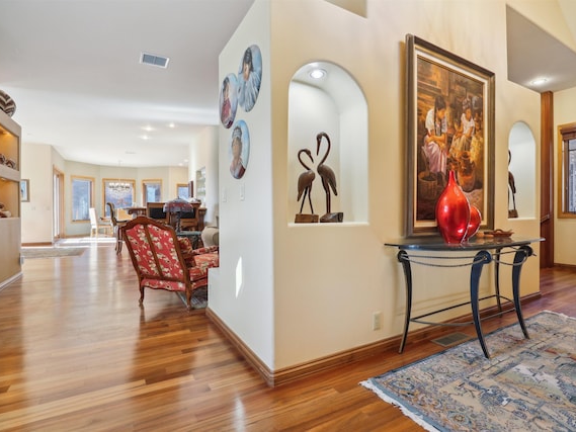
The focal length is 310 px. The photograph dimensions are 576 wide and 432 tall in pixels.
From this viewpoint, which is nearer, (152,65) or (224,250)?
(224,250)

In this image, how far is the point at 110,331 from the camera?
9.17 ft

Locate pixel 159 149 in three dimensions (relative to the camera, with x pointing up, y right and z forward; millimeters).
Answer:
(2088, -3993, 10042)

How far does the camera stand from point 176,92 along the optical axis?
5.36 metres

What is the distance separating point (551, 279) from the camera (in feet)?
14.6

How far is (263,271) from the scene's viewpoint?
1.97m

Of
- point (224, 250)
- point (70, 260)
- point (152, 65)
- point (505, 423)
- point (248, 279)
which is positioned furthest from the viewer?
point (70, 260)

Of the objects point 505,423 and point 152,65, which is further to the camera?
point 152,65

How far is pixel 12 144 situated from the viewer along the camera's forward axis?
4.92 metres

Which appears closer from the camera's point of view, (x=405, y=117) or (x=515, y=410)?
(x=515, y=410)

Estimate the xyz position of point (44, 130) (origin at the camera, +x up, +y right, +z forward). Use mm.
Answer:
(2049, -5788, 7787)

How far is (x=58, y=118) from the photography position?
22.5 feet

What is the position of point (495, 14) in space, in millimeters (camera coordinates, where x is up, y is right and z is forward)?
(2082, 2149, 3153)

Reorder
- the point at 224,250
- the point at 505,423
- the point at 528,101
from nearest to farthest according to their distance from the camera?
the point at 505,423, the point at 224,250, the point at 528,101

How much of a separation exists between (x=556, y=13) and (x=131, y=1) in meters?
5.08

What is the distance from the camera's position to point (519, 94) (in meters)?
3.33

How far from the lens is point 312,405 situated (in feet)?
5.46

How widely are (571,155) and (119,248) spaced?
9354 mm

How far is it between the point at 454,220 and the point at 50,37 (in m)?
4.59

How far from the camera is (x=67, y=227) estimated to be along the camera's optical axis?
475 inches

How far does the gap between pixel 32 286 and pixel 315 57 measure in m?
4.77

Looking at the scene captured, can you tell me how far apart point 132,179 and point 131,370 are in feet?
43.3

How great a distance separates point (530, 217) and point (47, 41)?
600 cm
